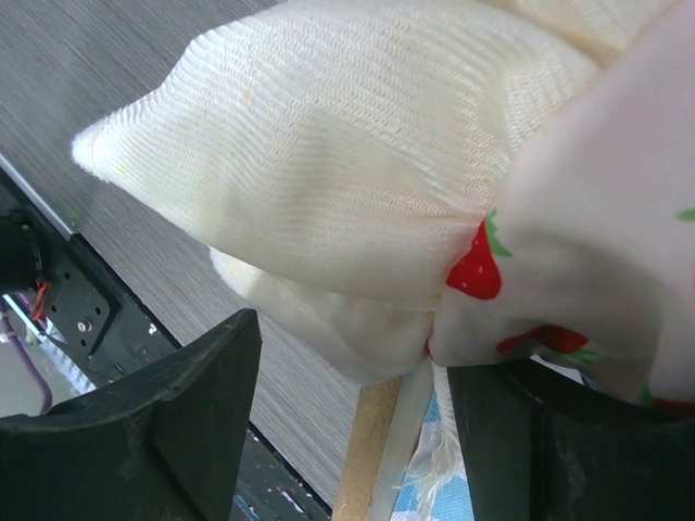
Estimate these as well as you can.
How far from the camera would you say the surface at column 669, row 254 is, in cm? 6.1
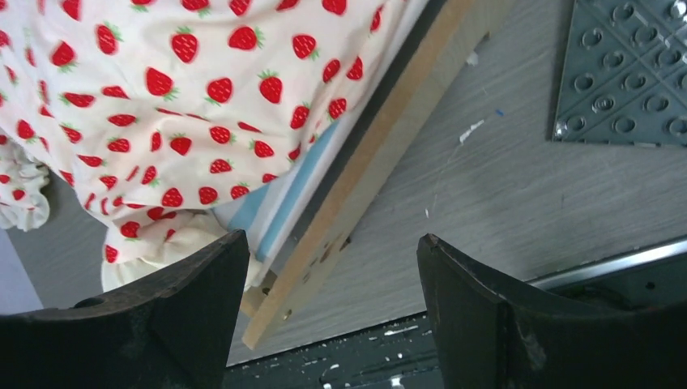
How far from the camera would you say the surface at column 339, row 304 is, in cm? 41.4
